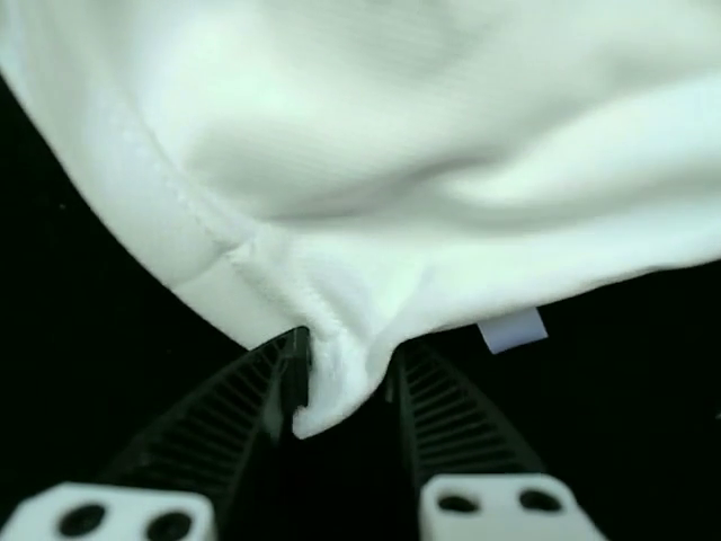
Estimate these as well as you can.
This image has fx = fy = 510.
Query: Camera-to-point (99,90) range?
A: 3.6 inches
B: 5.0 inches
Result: B: 5.0 inches
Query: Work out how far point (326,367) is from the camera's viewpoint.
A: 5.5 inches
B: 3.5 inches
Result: A: 5.5 inches
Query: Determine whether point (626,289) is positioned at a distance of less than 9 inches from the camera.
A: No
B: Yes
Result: B: Yes
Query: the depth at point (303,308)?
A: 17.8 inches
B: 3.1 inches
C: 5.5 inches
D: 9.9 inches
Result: C: 5.5 inches
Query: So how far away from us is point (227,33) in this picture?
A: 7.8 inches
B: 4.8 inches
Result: B: 4.8 inches
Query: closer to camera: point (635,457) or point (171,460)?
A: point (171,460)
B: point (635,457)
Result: A: point (171,460)
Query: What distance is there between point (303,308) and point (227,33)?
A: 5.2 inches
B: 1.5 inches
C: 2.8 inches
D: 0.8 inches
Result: C: 2.8 inches
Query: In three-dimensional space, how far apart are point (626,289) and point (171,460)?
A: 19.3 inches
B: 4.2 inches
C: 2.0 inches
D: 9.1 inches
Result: B: 4.2 inches
